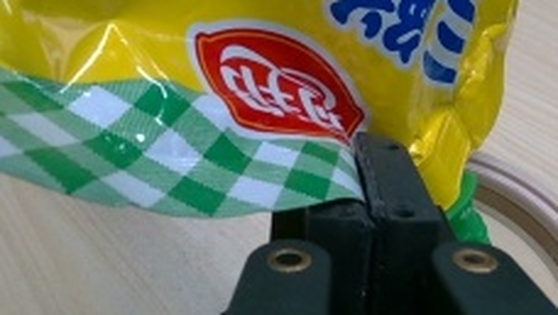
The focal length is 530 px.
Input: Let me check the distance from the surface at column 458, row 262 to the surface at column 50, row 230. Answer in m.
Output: 0.196 m
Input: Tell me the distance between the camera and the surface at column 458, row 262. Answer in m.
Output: 0.070 m
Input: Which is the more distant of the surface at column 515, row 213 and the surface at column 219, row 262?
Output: the surface at column 219, row 262
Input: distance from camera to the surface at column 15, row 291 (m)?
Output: 0.204 m
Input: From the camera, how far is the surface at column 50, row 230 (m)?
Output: 0.225 m
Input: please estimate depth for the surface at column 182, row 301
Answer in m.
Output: 0.209 m
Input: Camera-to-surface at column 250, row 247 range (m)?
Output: 0.230 m
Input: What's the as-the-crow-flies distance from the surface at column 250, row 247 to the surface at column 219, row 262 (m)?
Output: 0.015 m
